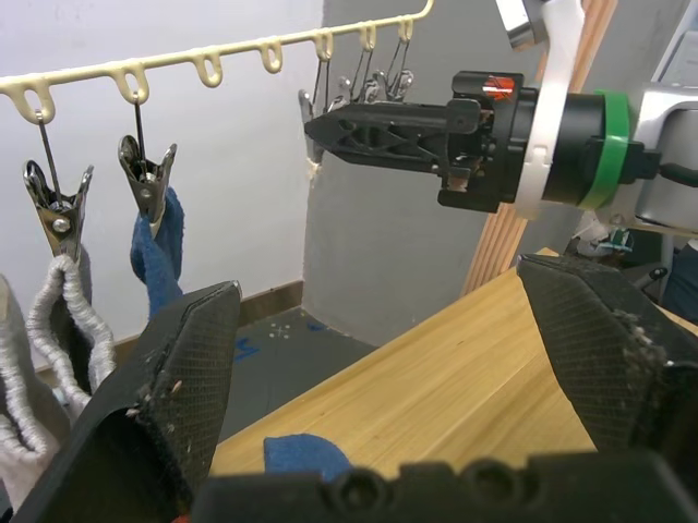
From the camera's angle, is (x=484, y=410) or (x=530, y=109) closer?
(x=530, y=109)

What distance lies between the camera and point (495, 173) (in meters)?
0.190

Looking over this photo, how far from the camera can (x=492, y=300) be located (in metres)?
0.481

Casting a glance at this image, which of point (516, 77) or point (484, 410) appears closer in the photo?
point (516, 77)

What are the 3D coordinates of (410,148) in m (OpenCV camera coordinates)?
(0.026, -0.048, 0.191)

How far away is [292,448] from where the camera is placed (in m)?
0.317

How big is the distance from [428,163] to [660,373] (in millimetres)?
146

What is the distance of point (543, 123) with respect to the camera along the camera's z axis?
0.575 ft

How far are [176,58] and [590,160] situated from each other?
6.76 inches

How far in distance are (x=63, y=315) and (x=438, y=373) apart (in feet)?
1.007

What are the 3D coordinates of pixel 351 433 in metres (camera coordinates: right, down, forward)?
(0.000, 0.137, 0.337)

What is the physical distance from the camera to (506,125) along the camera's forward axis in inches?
7.06

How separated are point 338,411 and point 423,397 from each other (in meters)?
0.076

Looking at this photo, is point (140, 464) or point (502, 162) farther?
point (502, 162)

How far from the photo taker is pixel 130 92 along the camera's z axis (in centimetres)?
16.4

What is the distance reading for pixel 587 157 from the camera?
0.575 feet

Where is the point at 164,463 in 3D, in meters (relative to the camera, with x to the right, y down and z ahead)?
(-0.029, 0.032, 0.066)

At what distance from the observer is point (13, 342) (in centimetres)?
15.7

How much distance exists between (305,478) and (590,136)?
0.177 m

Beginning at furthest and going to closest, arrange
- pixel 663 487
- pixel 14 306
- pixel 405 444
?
pixel 405 444 > pixel 14 306 > pixel 663 487

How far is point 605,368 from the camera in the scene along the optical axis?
0.234 feet

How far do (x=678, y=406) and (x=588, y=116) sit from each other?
0.149 metres

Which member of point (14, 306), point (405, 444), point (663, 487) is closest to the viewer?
point (663, 487)
